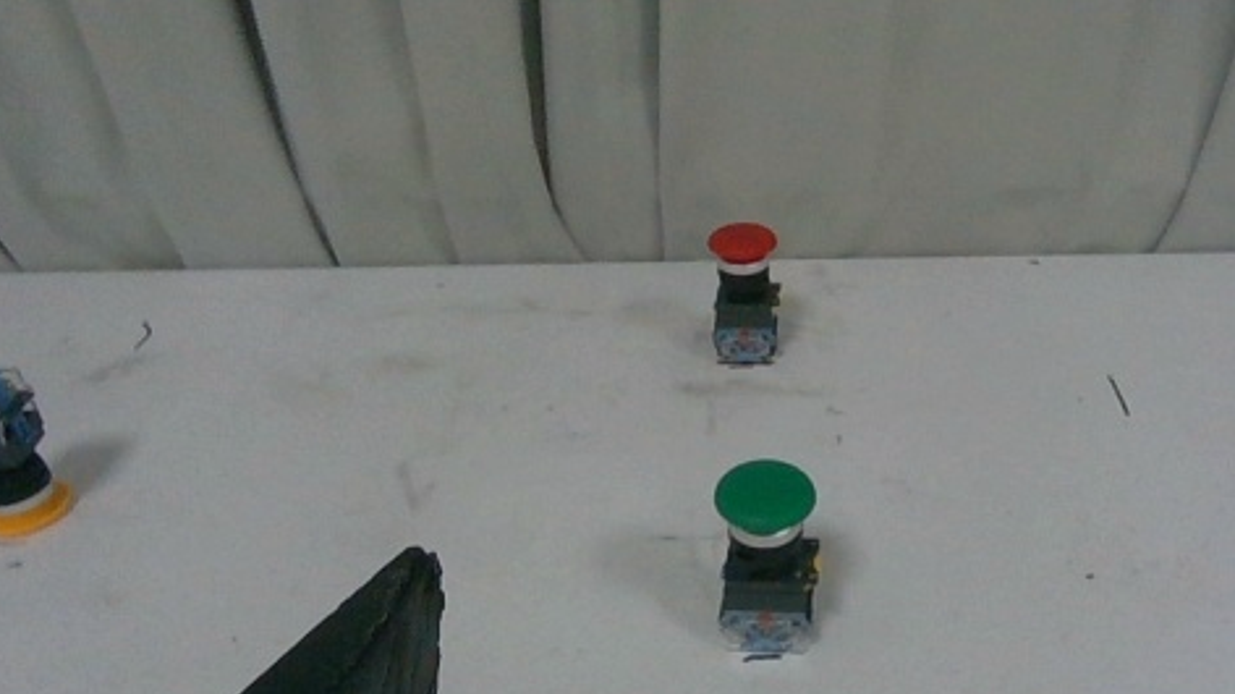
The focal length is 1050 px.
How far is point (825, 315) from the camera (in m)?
0.65
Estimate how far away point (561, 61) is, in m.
0.61
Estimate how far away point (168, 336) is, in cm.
64.8
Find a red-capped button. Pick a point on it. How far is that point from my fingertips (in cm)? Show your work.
Where the fingertips would meet: at (821, 553), depth ≈ 10.0 cm
Red-capped button: at (741, 242), depth ≈ 57.2 cm
Forward = object depth - fingertip depth = 57.2 - 10.0 = 47.2 cm
Right of the fingertips ≈ -0.7 cm
Down from the fingertips ≈ -6.5 cm
Straight-line distance = √(forward² + right² + down²) = √(47.2² + (-0.7)² + (-6.5)²) = 47.7 cm
